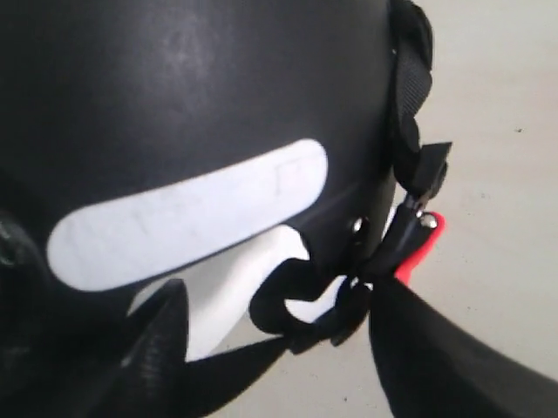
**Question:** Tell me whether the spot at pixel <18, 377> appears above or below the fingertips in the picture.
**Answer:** below

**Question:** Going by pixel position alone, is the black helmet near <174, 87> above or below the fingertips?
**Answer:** above

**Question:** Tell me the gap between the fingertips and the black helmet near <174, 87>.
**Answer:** 0.067 metres

